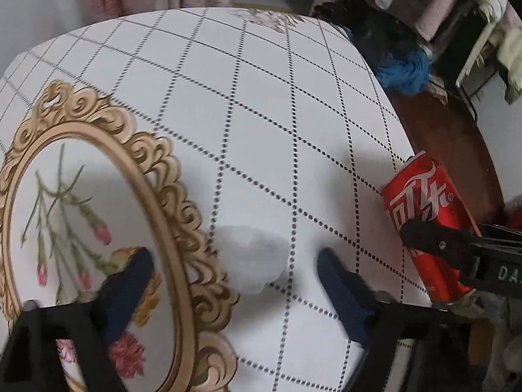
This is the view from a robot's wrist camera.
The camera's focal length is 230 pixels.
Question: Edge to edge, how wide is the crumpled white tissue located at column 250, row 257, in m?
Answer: 0.05

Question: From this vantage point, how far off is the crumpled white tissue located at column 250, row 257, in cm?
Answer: 15

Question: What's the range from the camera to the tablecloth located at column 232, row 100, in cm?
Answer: 20

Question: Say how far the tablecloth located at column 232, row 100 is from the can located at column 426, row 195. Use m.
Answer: 0.18

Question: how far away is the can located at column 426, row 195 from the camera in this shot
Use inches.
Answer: 5

